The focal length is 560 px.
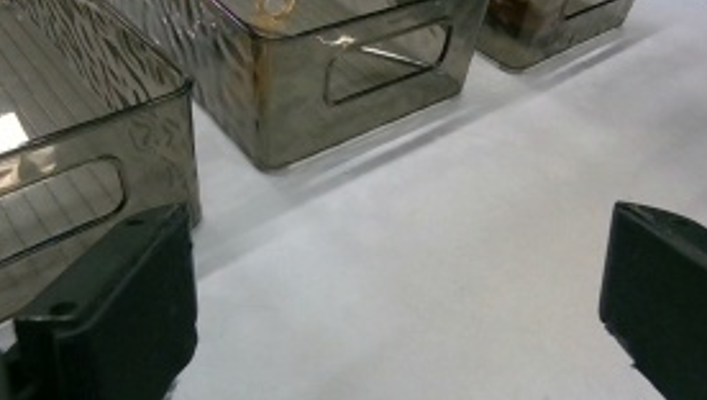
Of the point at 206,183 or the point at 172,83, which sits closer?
the point at 172,83

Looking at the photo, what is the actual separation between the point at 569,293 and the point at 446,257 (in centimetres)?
5.7

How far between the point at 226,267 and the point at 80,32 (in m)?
0.150

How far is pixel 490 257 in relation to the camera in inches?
10.30

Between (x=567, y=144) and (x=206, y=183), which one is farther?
(x=567, y=144)

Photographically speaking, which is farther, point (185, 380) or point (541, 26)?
point (541, 26)

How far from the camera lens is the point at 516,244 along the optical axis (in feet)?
0.882

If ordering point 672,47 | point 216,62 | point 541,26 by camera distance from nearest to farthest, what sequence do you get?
1. point 216,62
2. point 541,26
3. point 672,47

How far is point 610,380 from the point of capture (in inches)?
8.73

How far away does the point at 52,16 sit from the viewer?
313mm

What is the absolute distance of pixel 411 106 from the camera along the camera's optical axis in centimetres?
32.6

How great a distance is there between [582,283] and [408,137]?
122 millimetres

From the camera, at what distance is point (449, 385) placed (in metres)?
0.214

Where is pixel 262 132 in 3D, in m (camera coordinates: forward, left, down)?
(0.268, 0.044, -0.033)

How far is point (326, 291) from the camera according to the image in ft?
0.784

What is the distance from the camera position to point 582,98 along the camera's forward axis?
36.7cm

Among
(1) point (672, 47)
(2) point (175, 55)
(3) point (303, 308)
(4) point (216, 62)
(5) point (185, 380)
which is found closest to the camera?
(5) point (185, 380)

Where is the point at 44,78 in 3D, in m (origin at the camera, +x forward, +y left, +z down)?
(0.318, 0.177, -0.070)

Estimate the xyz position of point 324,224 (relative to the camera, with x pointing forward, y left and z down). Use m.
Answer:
(0.266, 0.014, 0.012)

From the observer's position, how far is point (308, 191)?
0.920ft

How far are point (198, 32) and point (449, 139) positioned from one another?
149 mm

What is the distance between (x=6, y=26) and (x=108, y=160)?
0.741 ft

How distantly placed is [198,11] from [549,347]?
0.731 feet
